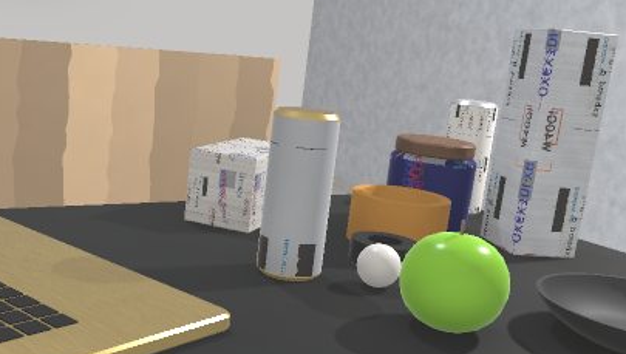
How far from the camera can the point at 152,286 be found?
21.02 inches

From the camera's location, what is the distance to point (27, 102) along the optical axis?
3.551ft

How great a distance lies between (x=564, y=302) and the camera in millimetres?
630

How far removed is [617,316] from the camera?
0.64 metres

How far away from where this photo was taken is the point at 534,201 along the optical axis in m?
0.80

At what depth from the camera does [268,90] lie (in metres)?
1.35

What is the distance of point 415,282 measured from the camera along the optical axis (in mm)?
544

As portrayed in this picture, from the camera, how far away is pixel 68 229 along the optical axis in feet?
2.27

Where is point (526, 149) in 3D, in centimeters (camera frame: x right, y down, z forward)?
(20.3, -2.6, 80.1)

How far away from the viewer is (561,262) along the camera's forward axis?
0.81m
